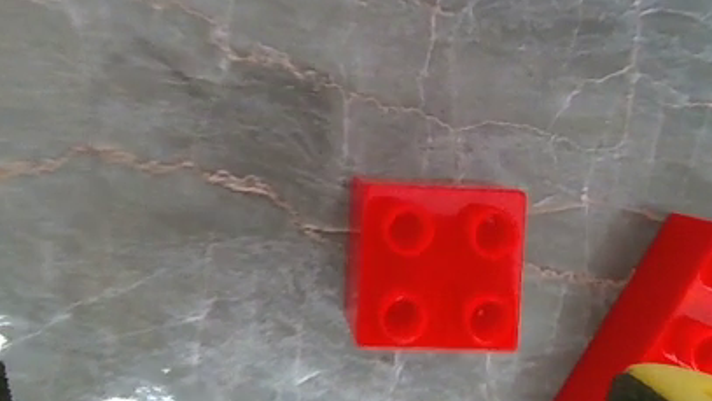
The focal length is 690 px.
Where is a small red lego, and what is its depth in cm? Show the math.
Location: (436, 263)
Edges: (430, 350), (439, 184)
Apparent span = √((439 - 430)² + (350 - 184)²) = 166 px
Real span ≈ 3.1 cm
Depth = focal length · real span / apparent span = 690 · 3.1 / 166 = 12.9 cm
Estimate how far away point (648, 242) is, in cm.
15.2
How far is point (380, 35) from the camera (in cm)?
14.8
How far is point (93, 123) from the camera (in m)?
0.14
